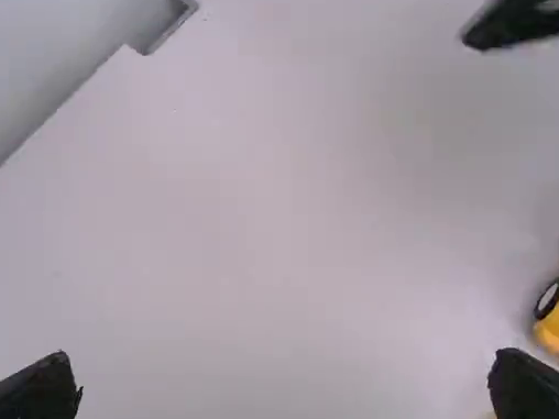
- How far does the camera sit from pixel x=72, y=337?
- roughly 28.0 centimetres
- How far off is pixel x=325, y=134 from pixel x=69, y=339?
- roughly 21.9 centimetres
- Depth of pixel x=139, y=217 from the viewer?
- roughly 30.3 centimetres
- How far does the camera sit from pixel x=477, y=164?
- roughly 27.1 centimetres
